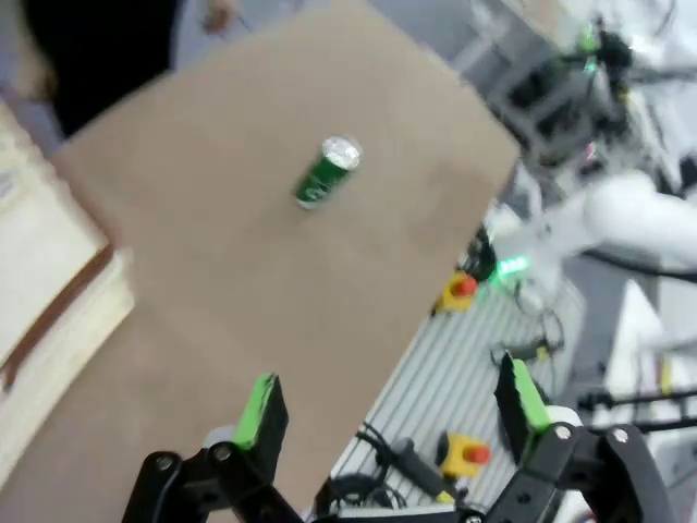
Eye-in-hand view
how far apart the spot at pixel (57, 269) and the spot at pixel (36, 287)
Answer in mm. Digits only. 23
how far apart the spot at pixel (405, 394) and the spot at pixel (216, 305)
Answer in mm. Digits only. 409
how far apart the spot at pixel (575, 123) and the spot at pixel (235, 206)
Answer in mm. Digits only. 2609
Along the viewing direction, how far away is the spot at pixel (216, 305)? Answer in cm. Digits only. 49.7
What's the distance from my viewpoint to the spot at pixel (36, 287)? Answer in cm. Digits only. 23.8
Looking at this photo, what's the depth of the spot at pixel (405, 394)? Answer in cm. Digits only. 73.0
